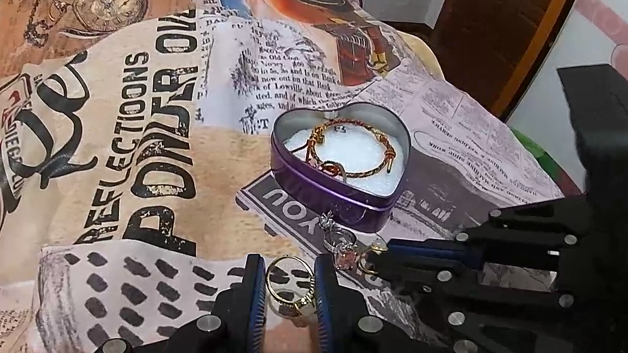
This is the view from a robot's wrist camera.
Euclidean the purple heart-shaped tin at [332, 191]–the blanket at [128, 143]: 5.9 inches
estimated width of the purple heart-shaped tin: 3.6 inches
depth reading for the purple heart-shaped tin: 7.4 inches
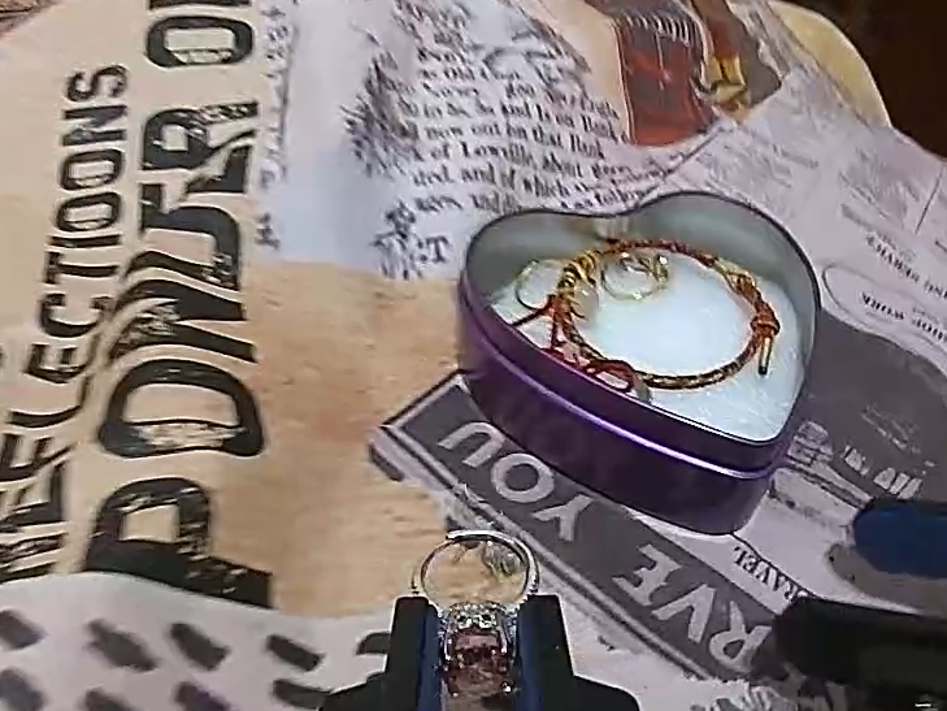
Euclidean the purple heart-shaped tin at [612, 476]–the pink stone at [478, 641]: 3.0 inches
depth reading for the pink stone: 5.2 inches
